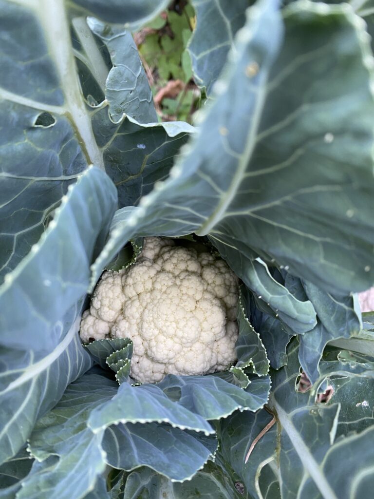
Camera-to-green leaf located at (x=145, y=410) range? Measure in centimeters. Round it.
53 centimeters

Check whether the distance from the camera to the overlapping leaf located at (x=158, y=449) is below 27 centimeters. Yes or no?
No

Report the depth value at the cauliflower. Measure in centimeters. Round it.
68 centimeters

Is pixel (x=44, y=85) nearer to the camera than pixel (x=113, y=314), or the other way round?
Pixel (x=44, y=85)

In this picture, how far from the camera is pixel (x=29, y=159)? Measure in centimeters. Round it.
61 centimeters

